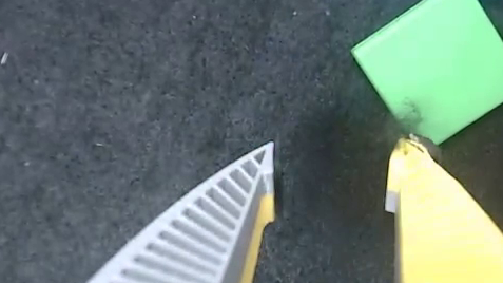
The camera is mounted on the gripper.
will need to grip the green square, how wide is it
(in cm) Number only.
3.5
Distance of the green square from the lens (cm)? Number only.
13.0
